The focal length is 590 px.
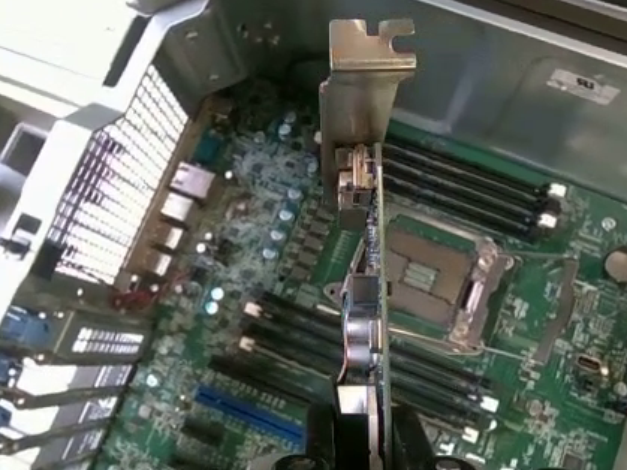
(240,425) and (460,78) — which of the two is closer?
(460,78)

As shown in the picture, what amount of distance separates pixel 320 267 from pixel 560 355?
0.15 m

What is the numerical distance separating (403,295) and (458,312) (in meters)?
0.04

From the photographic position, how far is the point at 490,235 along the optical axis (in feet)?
1.20

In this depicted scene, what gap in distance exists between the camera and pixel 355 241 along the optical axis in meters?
0.37

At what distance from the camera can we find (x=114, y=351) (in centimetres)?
32.1

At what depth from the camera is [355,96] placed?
0.15 meters

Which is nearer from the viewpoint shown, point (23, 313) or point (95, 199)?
point (23, 313)

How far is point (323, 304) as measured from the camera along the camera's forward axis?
14.30 inches

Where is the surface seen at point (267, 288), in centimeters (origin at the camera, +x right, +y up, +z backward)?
(-2.9, -3.3, -36.8)

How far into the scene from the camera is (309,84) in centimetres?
37.8

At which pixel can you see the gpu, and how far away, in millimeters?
[362, 105], 152 millimeters

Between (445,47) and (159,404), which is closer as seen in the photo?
(445,47)

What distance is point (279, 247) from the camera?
0.37 metres

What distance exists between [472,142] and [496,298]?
99mm

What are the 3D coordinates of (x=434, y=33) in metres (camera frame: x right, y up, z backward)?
(0.055, 0.091, -0.267)

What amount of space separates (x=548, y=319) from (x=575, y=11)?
0.19 meters

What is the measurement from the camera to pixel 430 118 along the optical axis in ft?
1.22
